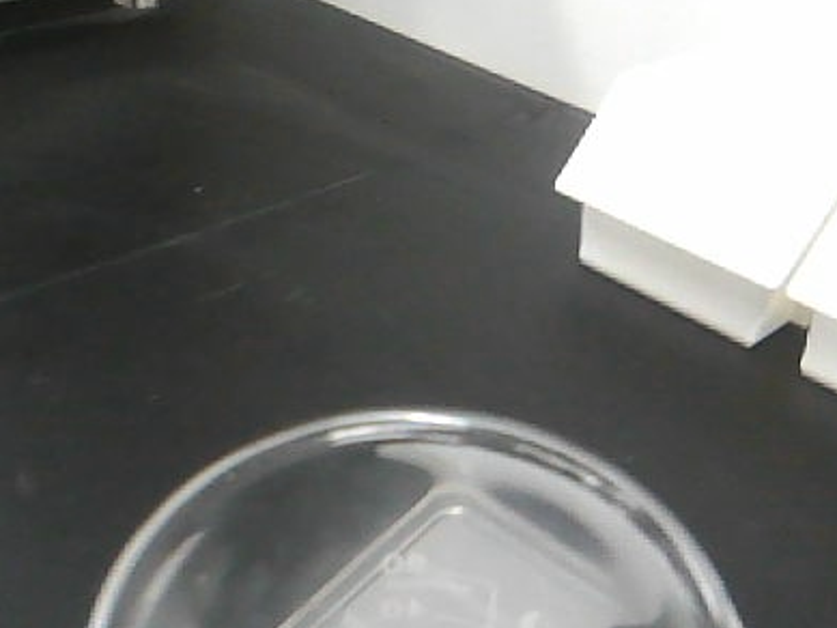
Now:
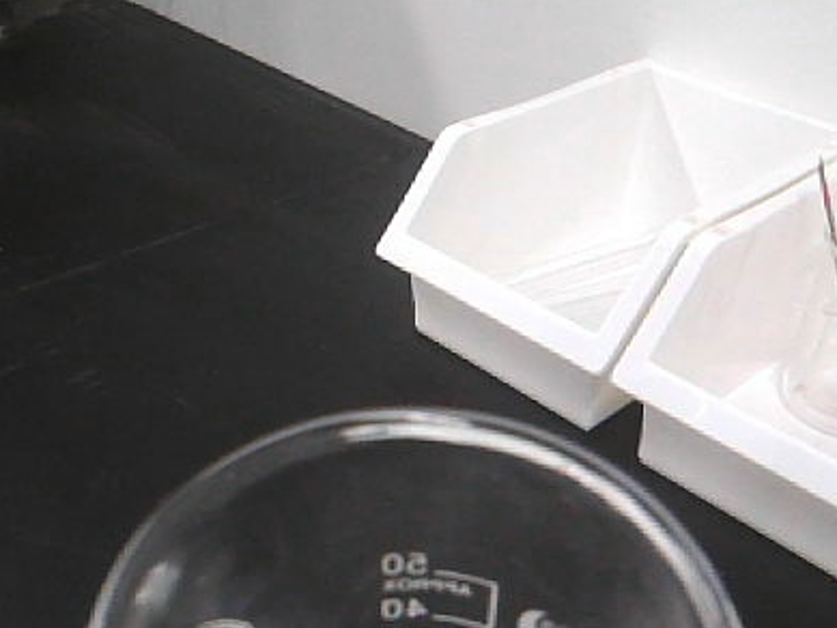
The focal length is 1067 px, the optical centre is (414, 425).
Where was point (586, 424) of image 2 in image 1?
[749, 340]
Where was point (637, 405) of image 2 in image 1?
[801, 320]
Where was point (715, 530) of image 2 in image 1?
out of view
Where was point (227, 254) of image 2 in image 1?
[396, 197]
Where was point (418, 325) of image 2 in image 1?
[582, 257]
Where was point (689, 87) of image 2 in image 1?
[829, 45]
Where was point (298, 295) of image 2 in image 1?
[466, 232]
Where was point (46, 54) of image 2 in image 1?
[197, 22]
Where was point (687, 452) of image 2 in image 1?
out of view
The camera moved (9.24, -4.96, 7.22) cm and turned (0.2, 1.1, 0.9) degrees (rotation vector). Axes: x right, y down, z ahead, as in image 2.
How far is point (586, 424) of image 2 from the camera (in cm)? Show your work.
In image 1: (749, 340)
Lens distortion: small
Without the rotation = (749, 340) rotated by (-0.2, -1.1, -0.9) degrees = (725, 339)
Disparity in x = 725 − 586 = 139 px
Pixels from centre = 725 − 414 = 311 px
Depth = (focal length × move right − pixels from centre × move ahead) ÷ disparity = (1067 × 9.24 − 311 × 7.22) ÷ 139 = (9859.08 − 2245.42) ÷ 139 = 7613.66 ÷ 139 = 54.8 cm
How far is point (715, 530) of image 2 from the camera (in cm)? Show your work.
In image 1: out of view, so can't triangulate
Estimated depth ≈ 50.3 cm
